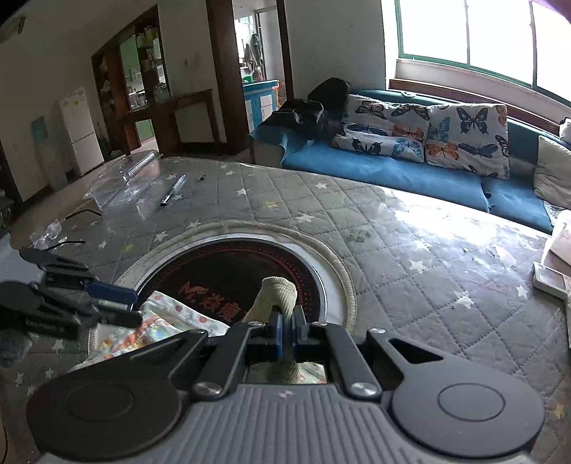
Prompt: please estimate depth for the spot at pixel (x=310, y=176)
Response: About 51.5cm.

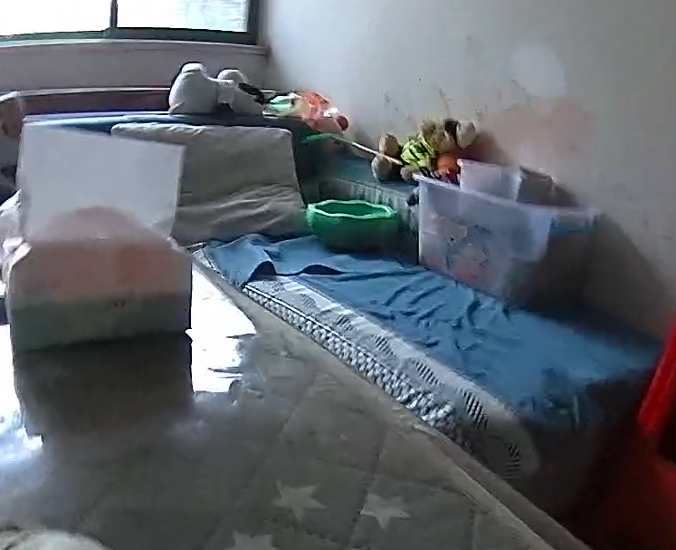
Prompt: please estimate depth for the spot at pixel (x=117, y=2)
Response: About 266.4cm.

